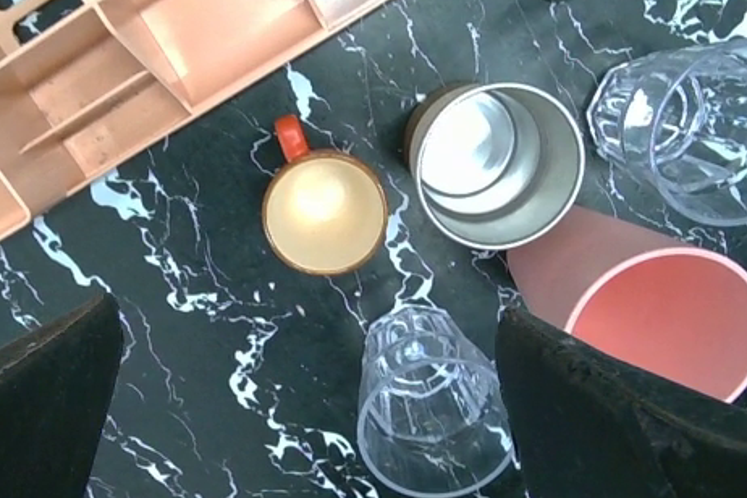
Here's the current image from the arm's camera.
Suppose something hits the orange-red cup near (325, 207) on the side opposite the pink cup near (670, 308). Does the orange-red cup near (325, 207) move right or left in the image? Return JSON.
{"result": "right"}
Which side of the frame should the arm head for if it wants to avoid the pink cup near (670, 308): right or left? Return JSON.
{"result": "left"}
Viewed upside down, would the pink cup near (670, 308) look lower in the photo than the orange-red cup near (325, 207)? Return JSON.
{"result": "no"}
